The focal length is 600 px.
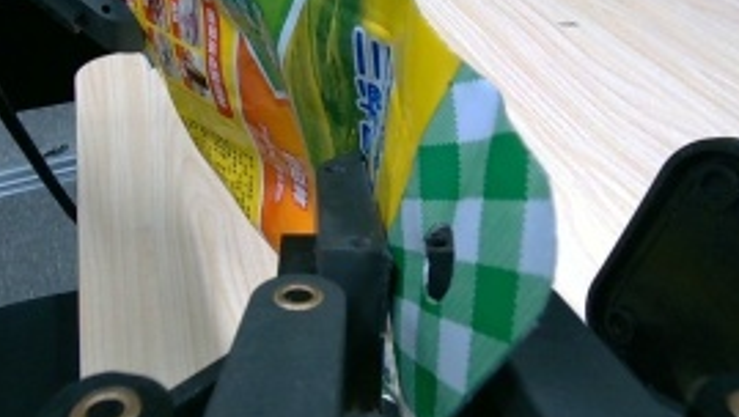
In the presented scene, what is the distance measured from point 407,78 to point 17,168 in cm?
140.0

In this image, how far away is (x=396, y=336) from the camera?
0.276ft

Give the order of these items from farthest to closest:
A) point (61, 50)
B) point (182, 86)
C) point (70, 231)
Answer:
point (61, 50)
point (70, 231)
point (182, 86)

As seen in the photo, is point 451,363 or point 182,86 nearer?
point 451,363

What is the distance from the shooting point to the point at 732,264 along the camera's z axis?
0.134 m

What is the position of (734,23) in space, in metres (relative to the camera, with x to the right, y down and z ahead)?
(0.278, -0.143, 0.470)

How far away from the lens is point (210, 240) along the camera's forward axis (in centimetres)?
32.2

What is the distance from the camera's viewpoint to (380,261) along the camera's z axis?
8.0cm

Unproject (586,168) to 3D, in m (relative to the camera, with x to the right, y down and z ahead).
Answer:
(0.125, -0.024, 0.358)

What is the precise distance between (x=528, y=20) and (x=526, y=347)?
1.504 feet

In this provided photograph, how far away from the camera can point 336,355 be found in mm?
62

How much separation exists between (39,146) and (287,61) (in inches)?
54.92

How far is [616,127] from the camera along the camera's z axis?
0.384 m

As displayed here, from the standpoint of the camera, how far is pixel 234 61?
15.0 centimetres

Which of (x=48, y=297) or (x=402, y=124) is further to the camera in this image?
(x=48, y=297)

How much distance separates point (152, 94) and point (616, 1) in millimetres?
381

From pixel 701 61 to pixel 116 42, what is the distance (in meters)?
0.405

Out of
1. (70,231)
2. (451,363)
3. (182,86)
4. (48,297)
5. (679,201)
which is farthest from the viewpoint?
(70,231)

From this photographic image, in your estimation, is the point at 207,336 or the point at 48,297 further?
the point at 48,297

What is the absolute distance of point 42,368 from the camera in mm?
349

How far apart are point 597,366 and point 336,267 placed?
3.3 centimetres

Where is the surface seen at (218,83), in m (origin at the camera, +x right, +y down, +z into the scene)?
(-0.042, -0.034, 0.160)

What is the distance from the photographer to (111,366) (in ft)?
0.885
